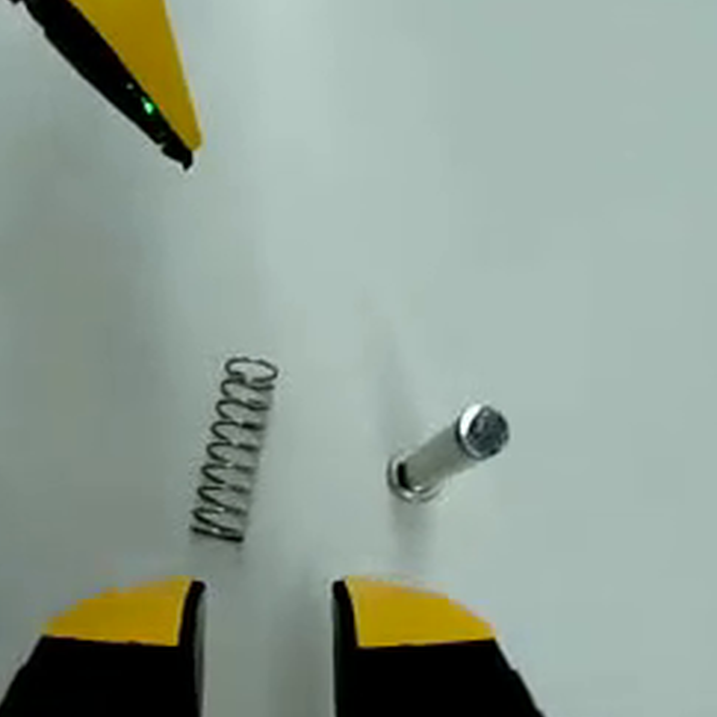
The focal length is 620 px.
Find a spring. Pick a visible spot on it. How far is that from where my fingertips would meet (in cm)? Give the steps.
Where the fingertips would meet: pixel (288, 573), depth ≈ 12.5 cm
Spring: pixel (222, 497), depth ≈ 16.9 cm
Forward = object depth - fingertip depth = 16.9 - 12.5 = 4.4 cm
Right of the fingertips ≈ -1.7 cm
Down from the fingertips ≈ -0.3 cm
Total distance = √(forward² + right² + down²) = √(4.4² + (-1.7)² + (-0.3)²) = 4.7 cm
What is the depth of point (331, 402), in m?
0.184
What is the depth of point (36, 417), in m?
0.177
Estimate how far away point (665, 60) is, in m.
0.269
